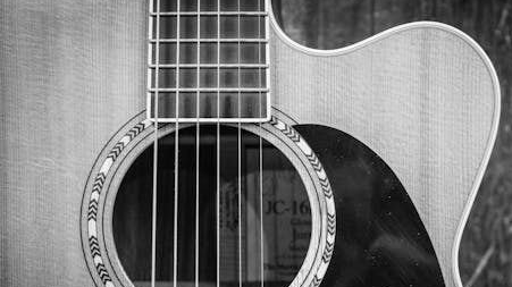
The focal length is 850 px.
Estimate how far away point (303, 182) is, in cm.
42.0
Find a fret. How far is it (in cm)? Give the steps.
Pixel: (211, 41)
Endpoints: (150, 41), (267, 40)
Size in the image = √((267 - 150)² + (41 - 40)²) = 117 px
True size ≈ 5.8 cm
Distance = focal length × true size / size in the image = 850 × 5.8 / 117 = 42.1 cm
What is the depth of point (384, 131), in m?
0.42
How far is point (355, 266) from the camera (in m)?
0.42
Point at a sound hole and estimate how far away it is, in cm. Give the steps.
Pixel: (231, 220)
Endpoints: (112, 222), (310, 225)
Size in the image = √((310 - 112)² + (225 - 222)²) = 198 px
True size ≈ 9.8 cm
Distance = focal length × true size / size in the image = 850 × 9.8 / 198 = 42.1 cm
